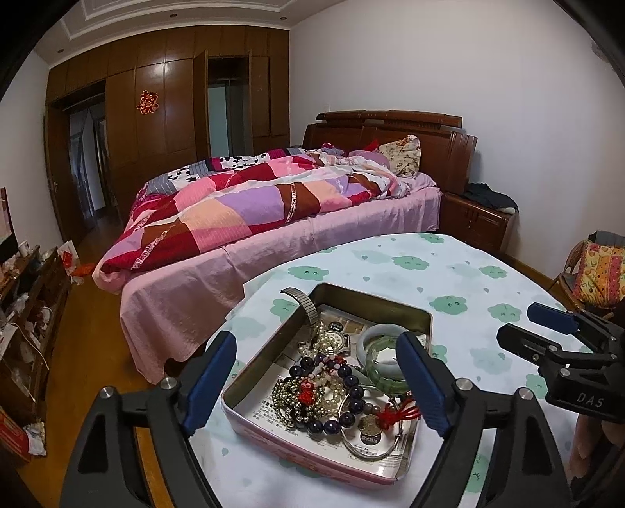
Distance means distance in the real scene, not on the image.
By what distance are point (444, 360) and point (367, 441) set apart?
141mm

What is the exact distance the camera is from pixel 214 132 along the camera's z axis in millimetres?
3230

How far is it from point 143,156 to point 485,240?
3.605m

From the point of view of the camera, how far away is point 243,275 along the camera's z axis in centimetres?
82.8

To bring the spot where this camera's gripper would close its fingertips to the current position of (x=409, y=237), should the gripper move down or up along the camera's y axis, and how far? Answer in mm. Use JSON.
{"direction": "up", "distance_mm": 107}

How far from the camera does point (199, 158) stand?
2680mm

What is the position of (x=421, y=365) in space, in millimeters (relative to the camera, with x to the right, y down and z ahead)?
(40, 37, 80)

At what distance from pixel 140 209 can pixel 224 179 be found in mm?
532

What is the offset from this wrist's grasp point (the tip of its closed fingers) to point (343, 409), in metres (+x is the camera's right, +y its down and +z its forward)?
(0.026, 0.093, 0.062)

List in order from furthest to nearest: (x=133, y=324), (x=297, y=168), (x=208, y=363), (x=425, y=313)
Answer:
(x=297, y=168), (x=133, y=324), (x=425, y=313), (x=208, y=363)

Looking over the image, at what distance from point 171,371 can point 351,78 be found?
303.2 cm

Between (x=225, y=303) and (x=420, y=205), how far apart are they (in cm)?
126.4

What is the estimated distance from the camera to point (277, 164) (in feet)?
4.135

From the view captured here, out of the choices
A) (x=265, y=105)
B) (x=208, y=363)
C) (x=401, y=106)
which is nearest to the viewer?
(x=208, y=363)

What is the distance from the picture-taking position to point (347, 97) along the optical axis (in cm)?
222.0

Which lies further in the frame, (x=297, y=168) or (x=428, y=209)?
(x=428, y=209)

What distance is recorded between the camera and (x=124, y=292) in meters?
0.621

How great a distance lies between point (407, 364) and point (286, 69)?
405.7 centimetres

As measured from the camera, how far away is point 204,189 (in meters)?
0.979

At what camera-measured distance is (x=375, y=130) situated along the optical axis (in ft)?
6.329

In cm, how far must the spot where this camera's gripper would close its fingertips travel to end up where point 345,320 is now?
18.5

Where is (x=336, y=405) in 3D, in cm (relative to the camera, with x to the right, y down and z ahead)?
(1.9, 12.5, 19.5)

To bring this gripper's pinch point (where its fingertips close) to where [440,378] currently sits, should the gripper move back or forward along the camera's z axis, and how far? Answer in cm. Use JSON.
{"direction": "back", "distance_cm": 6.0}

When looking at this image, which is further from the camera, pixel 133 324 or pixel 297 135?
pixel 297 135

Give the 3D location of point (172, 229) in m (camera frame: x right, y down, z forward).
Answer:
(-0.511, -0.144, 0.747)

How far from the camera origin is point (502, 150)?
1235 millimetres
